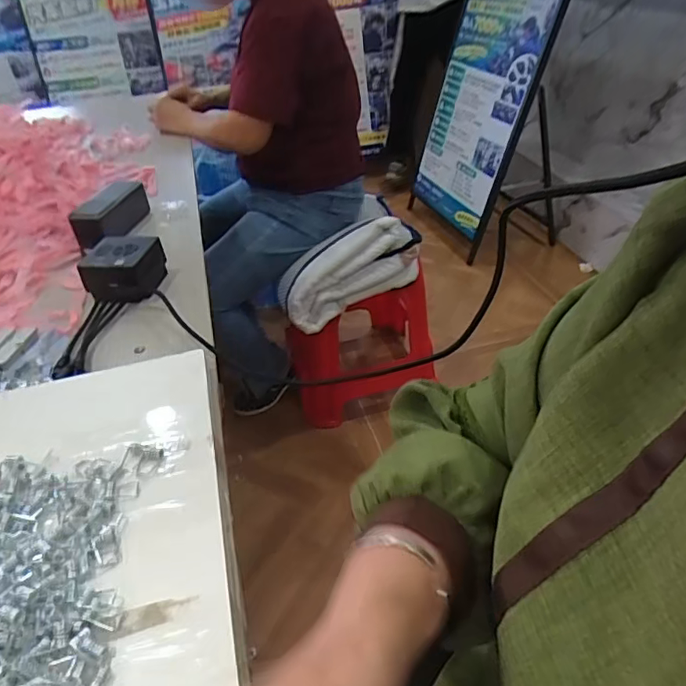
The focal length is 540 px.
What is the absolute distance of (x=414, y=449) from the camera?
34.1cm

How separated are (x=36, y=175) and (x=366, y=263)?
2.026 ft

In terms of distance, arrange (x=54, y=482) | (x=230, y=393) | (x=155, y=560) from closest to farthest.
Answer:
(x=155, y=560) < (x=54, y=482) < (x=230, y=393)

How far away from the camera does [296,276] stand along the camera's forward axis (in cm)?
118.8

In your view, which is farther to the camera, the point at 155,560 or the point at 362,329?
the point at 362,329

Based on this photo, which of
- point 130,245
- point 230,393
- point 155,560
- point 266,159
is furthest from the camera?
point 230,393

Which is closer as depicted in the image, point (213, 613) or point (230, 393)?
point (213, 613)

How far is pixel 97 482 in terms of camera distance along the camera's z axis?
38.7 cm

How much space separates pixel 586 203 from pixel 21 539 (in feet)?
6.58

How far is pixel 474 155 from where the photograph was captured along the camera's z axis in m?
2.00

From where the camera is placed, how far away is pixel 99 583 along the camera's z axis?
329mm

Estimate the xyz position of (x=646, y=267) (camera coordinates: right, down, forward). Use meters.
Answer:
(0.128, -0.032, 0.228)

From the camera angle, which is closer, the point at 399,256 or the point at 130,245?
the point at 130,245

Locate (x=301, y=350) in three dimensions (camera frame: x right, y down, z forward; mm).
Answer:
(-122, 22, 1574)

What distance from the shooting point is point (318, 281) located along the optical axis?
114.1 cm

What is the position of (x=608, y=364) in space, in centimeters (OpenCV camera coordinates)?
(11.3, 0.9, 23.0)

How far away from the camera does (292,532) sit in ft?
3.90

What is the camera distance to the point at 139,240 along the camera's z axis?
2.165 ft

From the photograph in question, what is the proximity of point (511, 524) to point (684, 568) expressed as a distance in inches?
2.94

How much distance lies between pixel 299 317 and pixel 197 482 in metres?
0.81

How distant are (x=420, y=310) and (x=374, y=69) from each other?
4.977 feet

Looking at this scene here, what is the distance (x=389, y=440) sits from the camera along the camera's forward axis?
4.419 ft

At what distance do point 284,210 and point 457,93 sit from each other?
125.0cm
